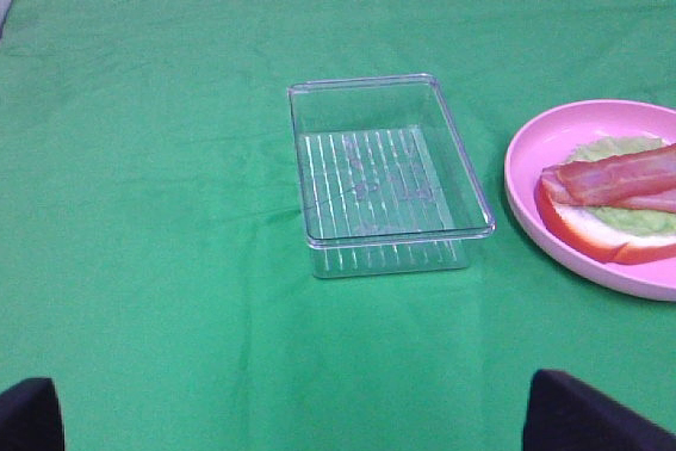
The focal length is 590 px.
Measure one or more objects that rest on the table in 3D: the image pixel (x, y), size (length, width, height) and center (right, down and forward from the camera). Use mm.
1. clear plastic container: [389, 183], [192, 130, 49], [34, -45, 493] mm

